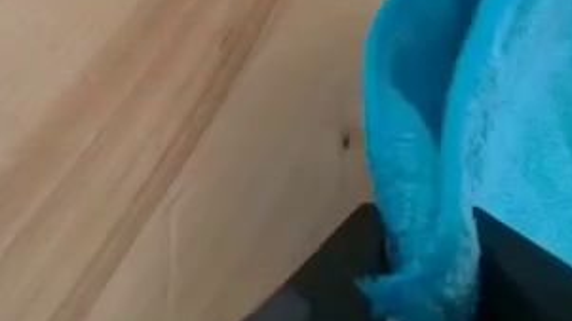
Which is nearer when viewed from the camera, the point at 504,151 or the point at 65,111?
the point at 65,111

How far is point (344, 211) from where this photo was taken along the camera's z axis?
135mm

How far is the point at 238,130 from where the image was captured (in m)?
0.127

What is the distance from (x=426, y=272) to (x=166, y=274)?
47mm

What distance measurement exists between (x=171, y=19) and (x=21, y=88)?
3.4cm

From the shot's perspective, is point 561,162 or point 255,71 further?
point 561,162

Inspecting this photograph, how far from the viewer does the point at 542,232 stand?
6.37 inches

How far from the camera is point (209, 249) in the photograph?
114mm

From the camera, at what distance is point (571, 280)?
0.236ft

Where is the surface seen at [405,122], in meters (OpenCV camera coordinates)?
(0.020, -0.006, 0.098)

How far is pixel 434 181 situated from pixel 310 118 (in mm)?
52

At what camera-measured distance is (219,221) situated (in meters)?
0.117

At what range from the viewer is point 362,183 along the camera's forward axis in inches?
5.53

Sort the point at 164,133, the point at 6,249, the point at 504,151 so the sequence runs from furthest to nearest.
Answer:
the point at 504,151 → the point at 164,133 → the point at 6,249

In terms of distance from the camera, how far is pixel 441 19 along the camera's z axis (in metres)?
0.112

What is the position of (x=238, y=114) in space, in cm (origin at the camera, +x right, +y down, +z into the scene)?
(-0.9, -0.9, 12.8)

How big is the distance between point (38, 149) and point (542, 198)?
0.131 meters

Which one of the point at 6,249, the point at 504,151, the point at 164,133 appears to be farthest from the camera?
the point at 504,151

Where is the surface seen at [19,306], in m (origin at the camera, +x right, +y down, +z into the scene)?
(-0.038, 0.021, 0.095)

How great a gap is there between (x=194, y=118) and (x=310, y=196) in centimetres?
2.9

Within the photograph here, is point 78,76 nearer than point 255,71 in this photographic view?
Yes

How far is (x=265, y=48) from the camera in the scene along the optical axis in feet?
0.454
